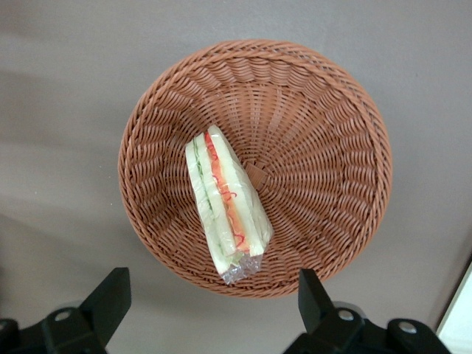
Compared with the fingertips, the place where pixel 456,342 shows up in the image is lower.
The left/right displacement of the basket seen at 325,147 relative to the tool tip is 11.4 centimetres to the right.
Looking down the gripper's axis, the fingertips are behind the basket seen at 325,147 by 17.9 centimetres.
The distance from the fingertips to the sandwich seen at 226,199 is 11.6 centimetres.
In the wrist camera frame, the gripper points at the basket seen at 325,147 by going up.
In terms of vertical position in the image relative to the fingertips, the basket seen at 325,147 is further up.
